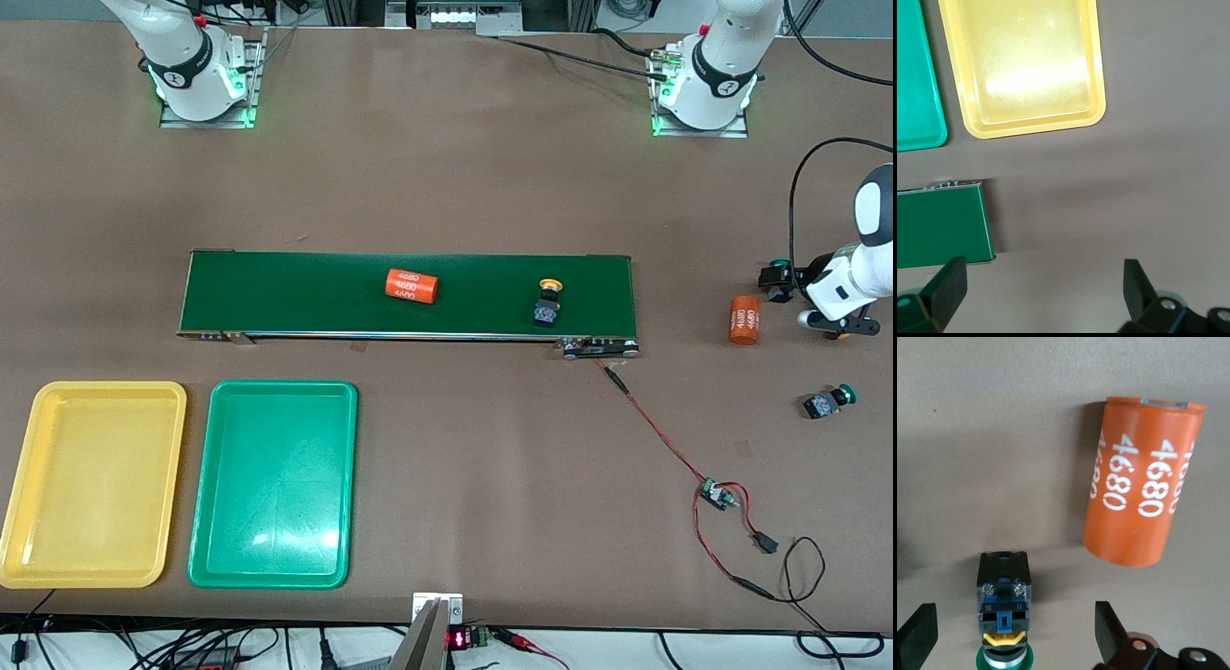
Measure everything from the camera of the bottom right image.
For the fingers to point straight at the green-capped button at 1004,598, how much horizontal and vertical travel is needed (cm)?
left 0.6cm / up 1.4cm
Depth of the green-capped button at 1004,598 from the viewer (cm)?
14.7cm
